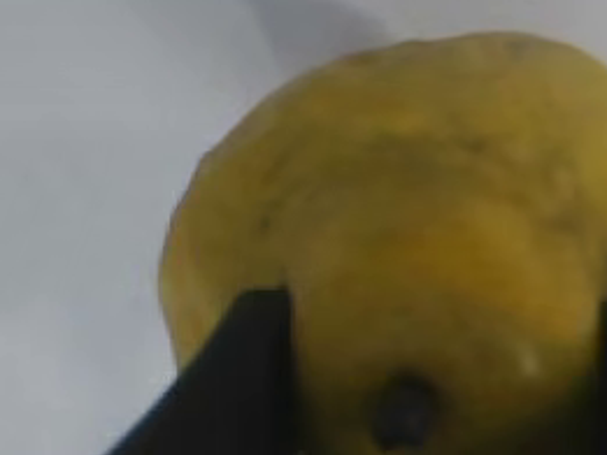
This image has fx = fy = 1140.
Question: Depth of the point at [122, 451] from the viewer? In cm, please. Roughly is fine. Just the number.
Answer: 9

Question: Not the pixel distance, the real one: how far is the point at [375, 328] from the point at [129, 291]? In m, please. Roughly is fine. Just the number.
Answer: 0.13

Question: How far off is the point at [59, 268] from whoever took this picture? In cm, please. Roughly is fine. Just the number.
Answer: 23

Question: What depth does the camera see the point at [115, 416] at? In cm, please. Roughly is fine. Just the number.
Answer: 23

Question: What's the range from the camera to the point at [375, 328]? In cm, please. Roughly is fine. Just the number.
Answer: 11

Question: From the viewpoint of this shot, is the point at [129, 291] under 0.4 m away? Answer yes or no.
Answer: Yes.

